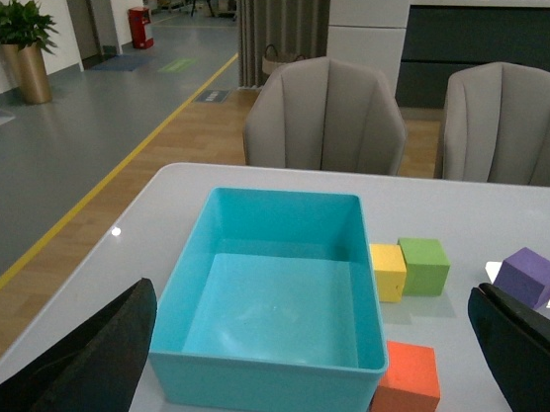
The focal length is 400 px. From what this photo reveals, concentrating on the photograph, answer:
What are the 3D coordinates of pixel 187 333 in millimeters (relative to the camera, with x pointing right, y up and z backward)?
(-114, -166, -510)

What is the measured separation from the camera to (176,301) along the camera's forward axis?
0.467 metres

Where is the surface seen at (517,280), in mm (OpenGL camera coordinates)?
(335, -102, -540)

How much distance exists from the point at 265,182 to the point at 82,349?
2.733 feet

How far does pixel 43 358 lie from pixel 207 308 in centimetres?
50.4

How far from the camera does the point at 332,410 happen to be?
402 mm

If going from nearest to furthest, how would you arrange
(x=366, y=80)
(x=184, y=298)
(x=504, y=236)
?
(x=184, y=298)
(x=504, y=236)
(x=366, y=80)

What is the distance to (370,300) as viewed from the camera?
451 mm

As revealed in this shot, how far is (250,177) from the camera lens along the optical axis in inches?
36.15

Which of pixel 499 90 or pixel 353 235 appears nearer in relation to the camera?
pixel 353 235

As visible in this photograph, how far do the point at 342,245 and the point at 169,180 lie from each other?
443 millimetres

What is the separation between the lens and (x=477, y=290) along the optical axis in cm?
9.9

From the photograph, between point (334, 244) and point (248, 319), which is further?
point (334, 244)

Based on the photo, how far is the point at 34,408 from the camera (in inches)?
2.32

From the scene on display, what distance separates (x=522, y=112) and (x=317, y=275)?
2.501 feet

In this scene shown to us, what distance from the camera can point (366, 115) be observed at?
1.007m

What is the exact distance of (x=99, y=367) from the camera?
7.4 cm

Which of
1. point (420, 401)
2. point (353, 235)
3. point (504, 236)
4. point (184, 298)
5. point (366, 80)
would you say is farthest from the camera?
point (366, 80)

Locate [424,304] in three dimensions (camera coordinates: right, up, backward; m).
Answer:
(0.215, -0.142, -0.563)

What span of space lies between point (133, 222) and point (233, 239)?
21.0 cm

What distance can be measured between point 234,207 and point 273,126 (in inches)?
17.66

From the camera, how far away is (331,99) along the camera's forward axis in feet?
3.349

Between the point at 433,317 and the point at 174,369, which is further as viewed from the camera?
the point at 433,317
